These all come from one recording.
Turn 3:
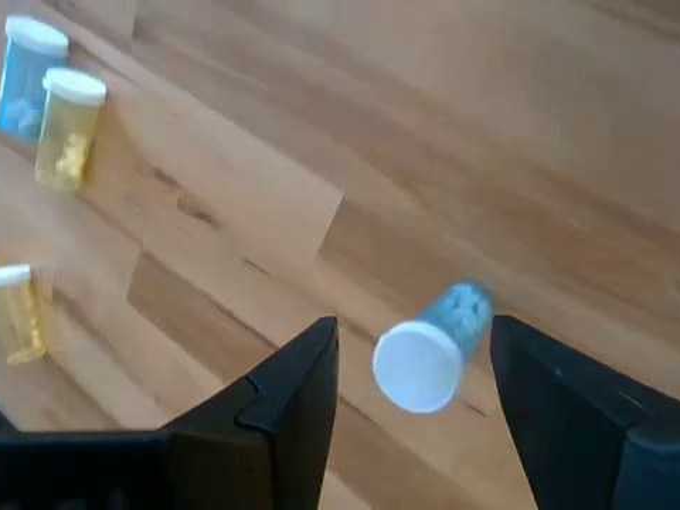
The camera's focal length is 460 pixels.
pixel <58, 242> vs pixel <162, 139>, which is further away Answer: pixel <58, 242>
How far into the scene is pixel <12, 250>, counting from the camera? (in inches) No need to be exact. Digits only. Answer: 13
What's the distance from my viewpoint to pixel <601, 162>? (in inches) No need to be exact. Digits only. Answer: 6
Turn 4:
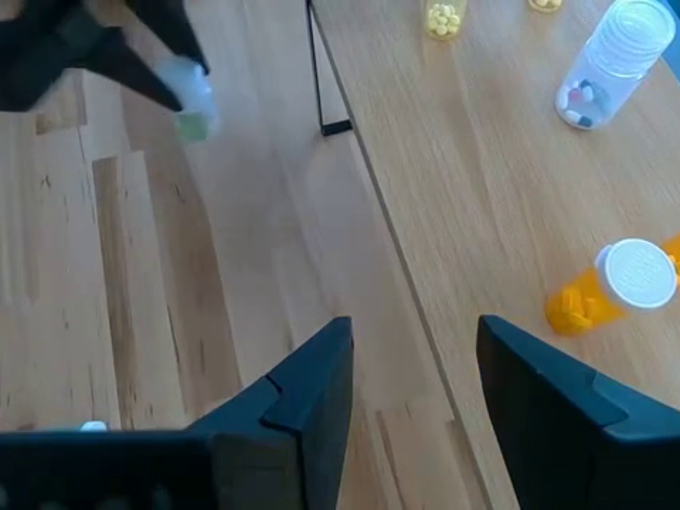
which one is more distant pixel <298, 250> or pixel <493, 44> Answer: pixel <298, 250>
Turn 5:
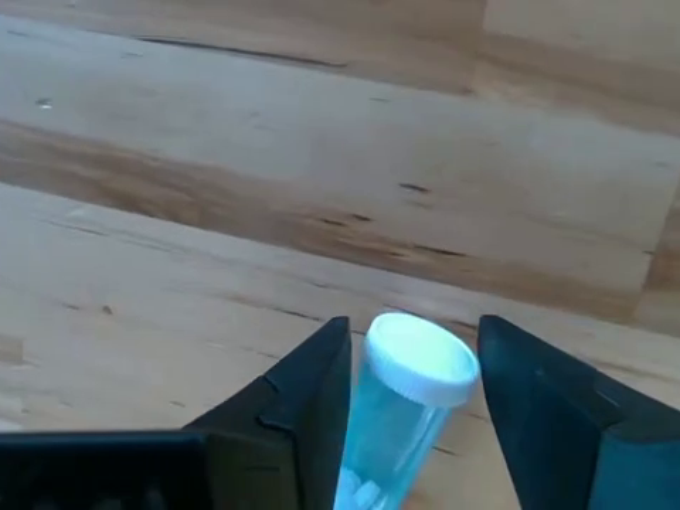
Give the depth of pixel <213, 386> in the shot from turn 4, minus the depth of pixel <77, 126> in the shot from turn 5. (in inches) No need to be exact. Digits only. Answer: 9
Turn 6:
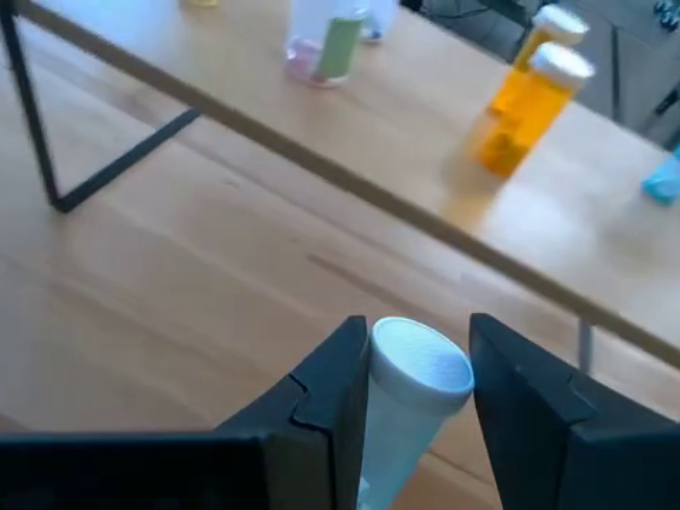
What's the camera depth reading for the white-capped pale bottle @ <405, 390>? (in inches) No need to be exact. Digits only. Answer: 4
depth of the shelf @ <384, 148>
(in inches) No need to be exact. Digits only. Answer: 9
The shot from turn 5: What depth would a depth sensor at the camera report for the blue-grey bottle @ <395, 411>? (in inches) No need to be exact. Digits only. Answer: 4
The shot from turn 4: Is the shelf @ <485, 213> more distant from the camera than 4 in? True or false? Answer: true
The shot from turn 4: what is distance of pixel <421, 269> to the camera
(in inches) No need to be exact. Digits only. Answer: 9
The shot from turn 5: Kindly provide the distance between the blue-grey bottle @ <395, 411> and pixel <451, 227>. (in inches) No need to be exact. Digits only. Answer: 2
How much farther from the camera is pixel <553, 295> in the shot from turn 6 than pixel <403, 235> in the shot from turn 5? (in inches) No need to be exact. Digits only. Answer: 3
